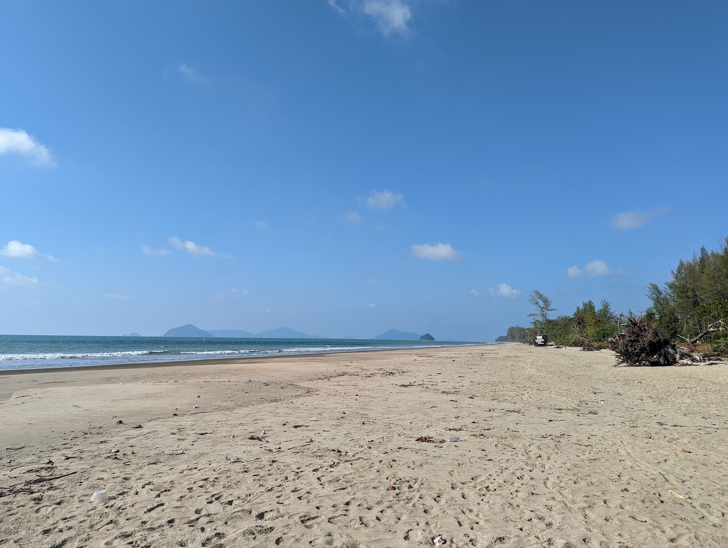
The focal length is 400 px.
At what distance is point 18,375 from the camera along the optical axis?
19641 mm

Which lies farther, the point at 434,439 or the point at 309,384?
the point at 309,384

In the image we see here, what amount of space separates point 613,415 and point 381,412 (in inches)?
199

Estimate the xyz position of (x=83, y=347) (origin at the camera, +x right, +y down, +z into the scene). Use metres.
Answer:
(-42.22, 11.09, 60.31)

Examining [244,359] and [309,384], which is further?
[244,359]

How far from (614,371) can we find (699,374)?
321cm

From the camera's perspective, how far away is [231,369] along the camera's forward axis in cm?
2191

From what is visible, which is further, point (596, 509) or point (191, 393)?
point (191, 393)

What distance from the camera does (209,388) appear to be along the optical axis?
13.3m

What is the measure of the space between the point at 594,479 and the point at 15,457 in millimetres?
8024

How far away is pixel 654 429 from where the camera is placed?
7.46 meters

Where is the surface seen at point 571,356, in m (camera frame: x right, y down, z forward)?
(16.63, 6.60, 32.09)

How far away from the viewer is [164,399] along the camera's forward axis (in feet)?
36.6

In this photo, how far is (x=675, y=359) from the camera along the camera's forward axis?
2072 cm

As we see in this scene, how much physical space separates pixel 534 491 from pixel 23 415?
10.3m

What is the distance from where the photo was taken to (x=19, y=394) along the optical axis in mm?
12570

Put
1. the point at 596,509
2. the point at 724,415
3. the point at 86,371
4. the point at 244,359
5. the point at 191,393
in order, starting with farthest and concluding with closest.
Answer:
the point at 244,359 > the point at 86,371 > the point at 191,393 > the point at 724,415 > the point at 596,509

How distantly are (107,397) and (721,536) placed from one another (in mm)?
13245

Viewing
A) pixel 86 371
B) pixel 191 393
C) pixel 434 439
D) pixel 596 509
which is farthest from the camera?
pixel 86 371

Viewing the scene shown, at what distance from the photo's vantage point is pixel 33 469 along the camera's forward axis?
17.4 feet

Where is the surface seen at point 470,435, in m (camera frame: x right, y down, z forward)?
(1.87, 2.84, 7.04)

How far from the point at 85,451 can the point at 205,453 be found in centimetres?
189

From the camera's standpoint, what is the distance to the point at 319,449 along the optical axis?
624 cm
